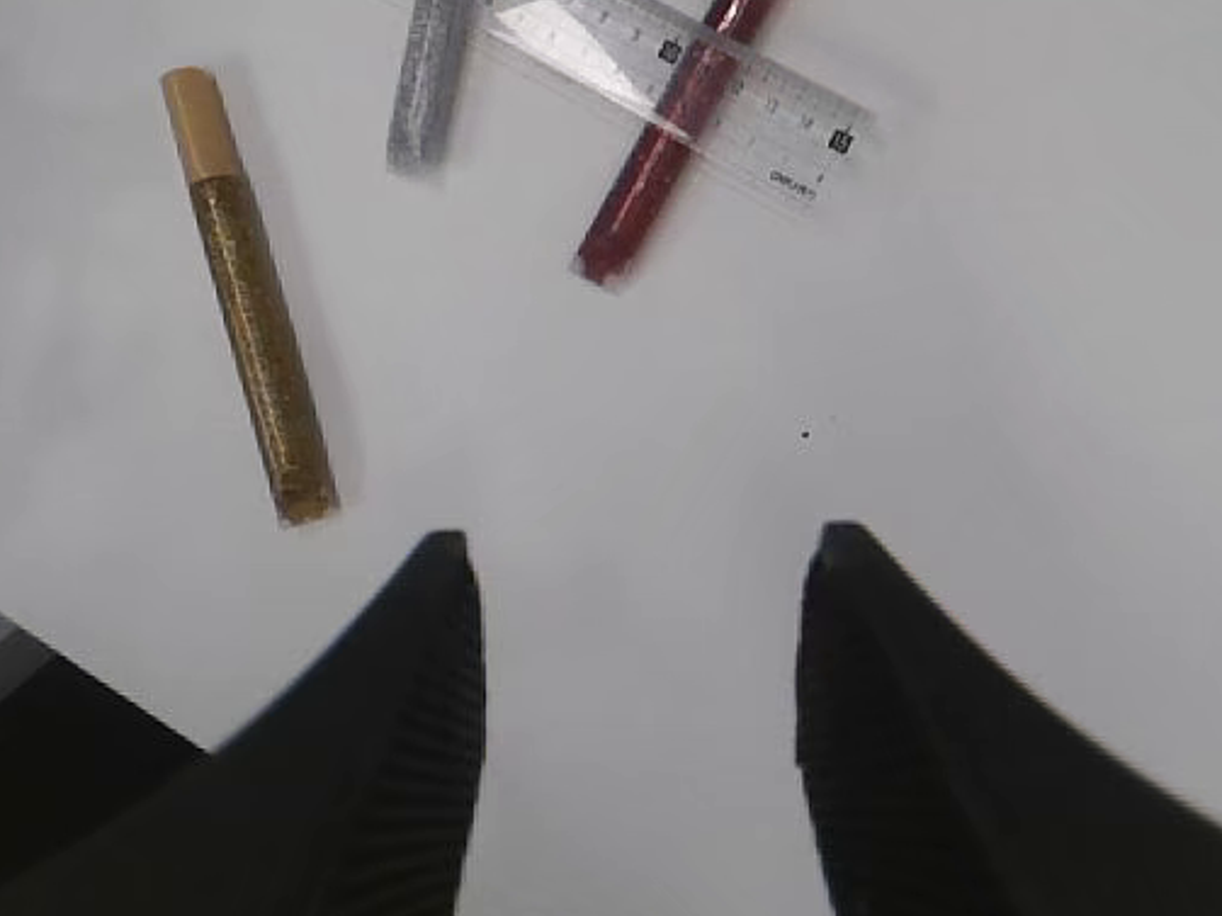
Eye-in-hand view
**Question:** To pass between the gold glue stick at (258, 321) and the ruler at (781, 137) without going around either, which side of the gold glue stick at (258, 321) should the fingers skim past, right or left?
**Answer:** Right.

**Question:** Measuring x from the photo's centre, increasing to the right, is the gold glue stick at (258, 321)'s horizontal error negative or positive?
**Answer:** Negative.

